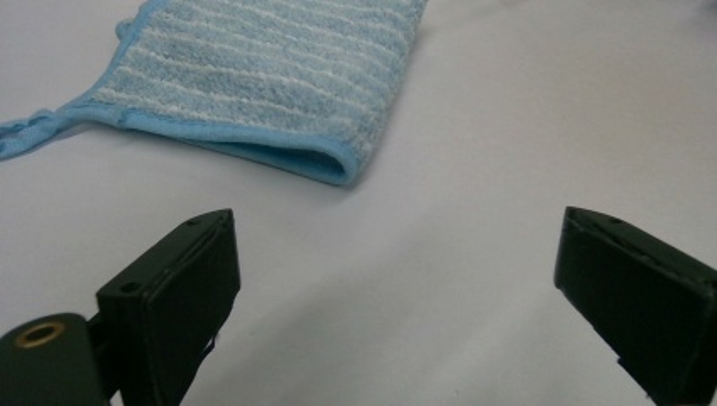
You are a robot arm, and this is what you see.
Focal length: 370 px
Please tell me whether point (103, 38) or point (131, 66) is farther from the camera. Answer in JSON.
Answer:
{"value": "point (103, 38)"}
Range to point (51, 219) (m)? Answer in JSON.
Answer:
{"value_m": 0.147}
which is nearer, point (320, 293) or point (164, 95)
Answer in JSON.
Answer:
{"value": "point (320, 293)"}
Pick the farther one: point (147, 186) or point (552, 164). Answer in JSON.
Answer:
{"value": "point (552, 164)"}
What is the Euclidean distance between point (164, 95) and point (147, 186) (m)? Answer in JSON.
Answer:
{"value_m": 0.045}
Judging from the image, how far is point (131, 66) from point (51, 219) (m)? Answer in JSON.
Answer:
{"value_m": 0.078}
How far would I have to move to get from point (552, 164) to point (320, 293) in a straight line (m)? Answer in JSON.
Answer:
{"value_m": 0.137}
